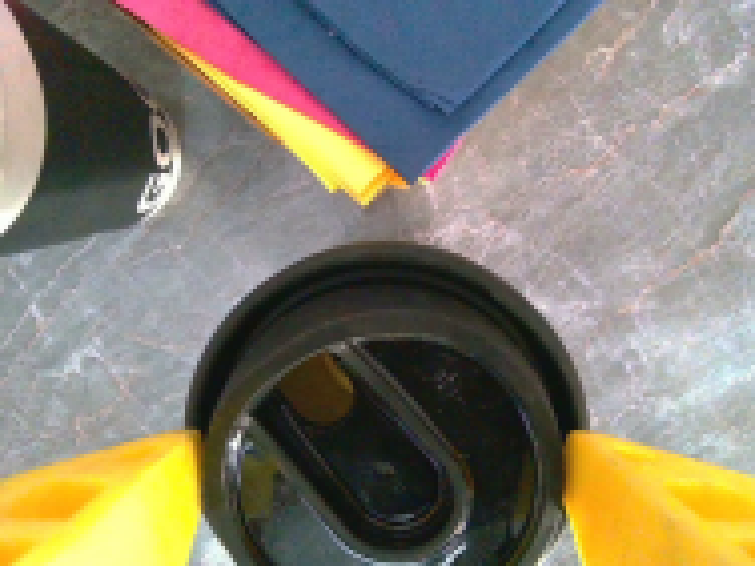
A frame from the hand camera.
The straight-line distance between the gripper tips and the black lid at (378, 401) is 1cm.
